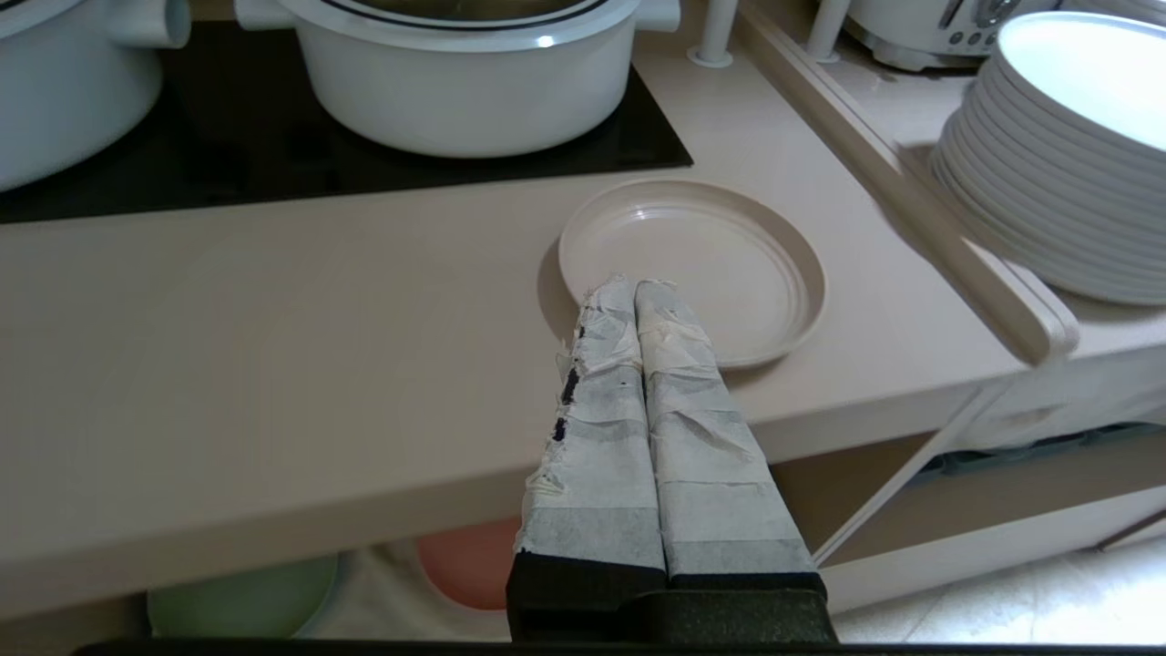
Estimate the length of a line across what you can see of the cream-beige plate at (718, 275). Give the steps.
Real size ~ 20.0 cm
Edge pixels: (579, 211), (817, 320)
Apparent size = sqrt((817 - 579)**2 + (320 - 211)**2) = 262 px
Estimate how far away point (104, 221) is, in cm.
44.9
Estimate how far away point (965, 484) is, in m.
0.928
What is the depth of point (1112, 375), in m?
0.485
